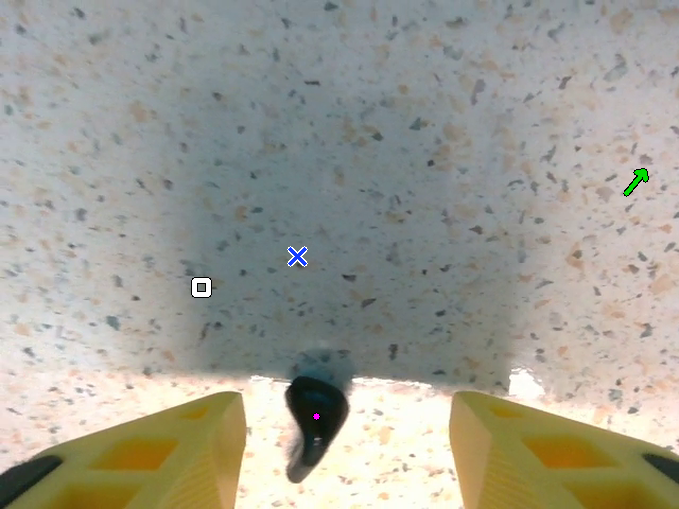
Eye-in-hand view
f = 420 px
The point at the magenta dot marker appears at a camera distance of 3.9 inches.
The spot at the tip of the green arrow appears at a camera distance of 3.4 inches.
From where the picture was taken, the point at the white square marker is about 4.1 inches away.
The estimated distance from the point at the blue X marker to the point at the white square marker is 1.0 inches.
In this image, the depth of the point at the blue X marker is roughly 3.9 inches.
